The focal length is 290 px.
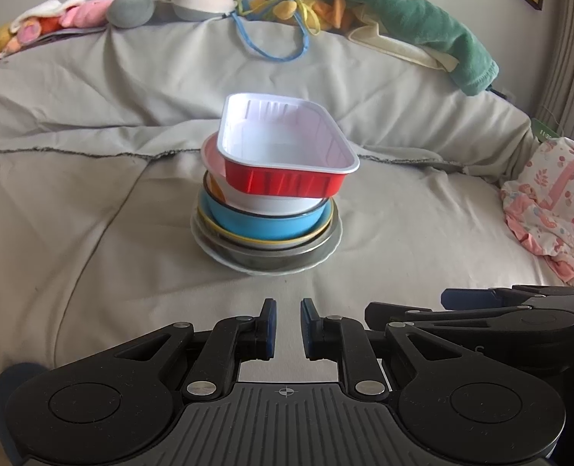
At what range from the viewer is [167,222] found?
38.0 centimetres

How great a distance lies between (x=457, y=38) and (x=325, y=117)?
1.725ft

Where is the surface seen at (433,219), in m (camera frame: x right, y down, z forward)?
(0.269, -0.025, 0.473)

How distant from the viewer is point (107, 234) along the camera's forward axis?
0.354 meters

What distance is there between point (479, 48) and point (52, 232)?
96.3cm

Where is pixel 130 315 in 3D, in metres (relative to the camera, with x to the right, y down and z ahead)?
(-0.168, 0.088, 0.264)

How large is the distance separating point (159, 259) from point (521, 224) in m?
0.755

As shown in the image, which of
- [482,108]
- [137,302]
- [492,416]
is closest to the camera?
[492,416]

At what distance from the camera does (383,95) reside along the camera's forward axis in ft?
2.024

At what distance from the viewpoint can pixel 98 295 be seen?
0.902 ft

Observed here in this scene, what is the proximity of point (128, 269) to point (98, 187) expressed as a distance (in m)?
0.220

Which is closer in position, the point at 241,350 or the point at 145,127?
the point at 241,350

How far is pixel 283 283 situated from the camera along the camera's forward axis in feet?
1.059

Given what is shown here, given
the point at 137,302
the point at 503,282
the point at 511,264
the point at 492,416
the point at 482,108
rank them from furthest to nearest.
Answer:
the point at 482,108
the point at 511,264
the point at 503,282
the point at 137,302
the point at 492,416

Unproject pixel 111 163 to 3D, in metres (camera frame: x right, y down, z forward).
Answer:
(-0.350, -0.139, 0.479)

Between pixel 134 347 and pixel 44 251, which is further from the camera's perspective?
pixel 44 251

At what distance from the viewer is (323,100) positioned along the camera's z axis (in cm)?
61.5

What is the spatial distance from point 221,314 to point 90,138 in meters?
0.575

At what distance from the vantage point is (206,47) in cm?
52.4

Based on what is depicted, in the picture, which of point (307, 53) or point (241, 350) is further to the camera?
point (307, 53)

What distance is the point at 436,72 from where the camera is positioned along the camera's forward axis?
0.583m

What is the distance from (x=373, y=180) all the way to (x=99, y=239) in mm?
497

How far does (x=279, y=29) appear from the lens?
1.715 ft
